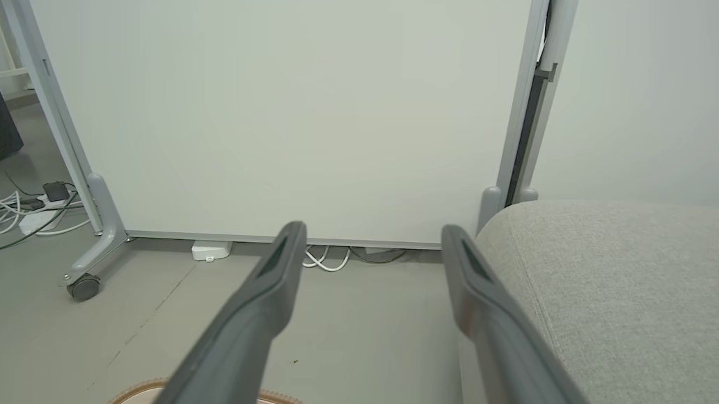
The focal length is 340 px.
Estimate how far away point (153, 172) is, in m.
0.782
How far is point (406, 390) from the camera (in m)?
0.591
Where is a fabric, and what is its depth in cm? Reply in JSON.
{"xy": [668, 293], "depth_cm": 28.7}
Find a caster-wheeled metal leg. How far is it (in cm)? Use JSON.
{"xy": [83, 288], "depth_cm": 75.6}
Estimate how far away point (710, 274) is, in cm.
30.3
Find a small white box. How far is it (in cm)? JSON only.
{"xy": [207, 250], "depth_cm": 89.2}
